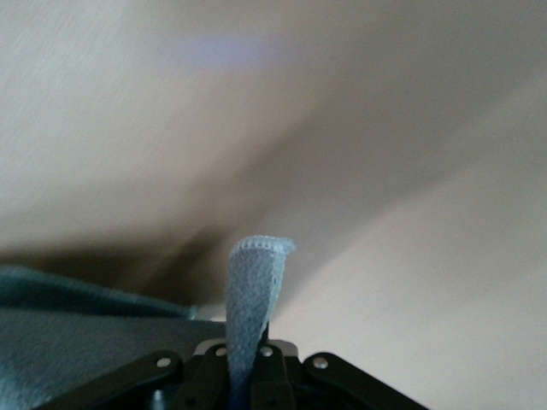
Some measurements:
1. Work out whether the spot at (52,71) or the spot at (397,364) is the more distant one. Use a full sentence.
Looking at the spot at (52,71) and the spot at (397,364), the one further back is the spot at (397,364).
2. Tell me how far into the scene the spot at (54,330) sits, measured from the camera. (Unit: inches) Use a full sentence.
The z-distance from the camera to the spot at (54,330) is 5.9 inches.
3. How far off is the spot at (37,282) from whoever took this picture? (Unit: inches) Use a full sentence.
The spot at (37,282) appears at a camera distance of 7.4 inches.
